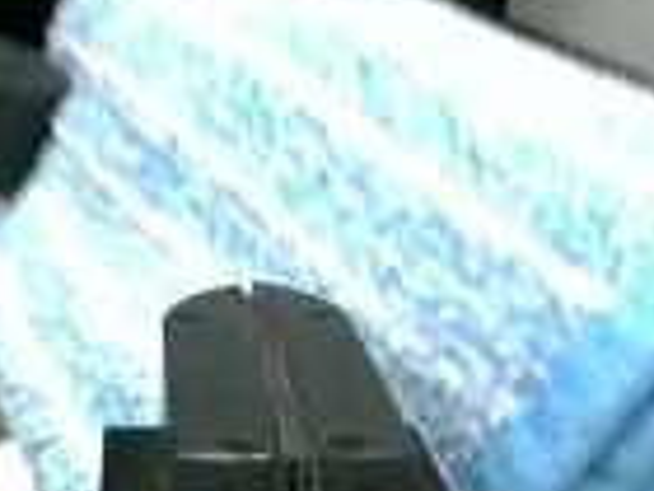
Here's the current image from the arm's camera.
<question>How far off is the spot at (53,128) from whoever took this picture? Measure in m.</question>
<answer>approximately 0.186m</answer>
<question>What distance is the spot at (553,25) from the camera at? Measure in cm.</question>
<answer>approximately 169.7cm</answer>
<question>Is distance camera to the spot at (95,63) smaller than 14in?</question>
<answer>yes</answer>
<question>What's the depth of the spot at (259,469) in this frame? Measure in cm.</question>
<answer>approximately 7.8cm</answer>
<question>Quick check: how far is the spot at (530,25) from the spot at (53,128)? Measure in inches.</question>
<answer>approximately 63.7in</answer>
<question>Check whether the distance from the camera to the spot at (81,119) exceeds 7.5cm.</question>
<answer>yes</answer>
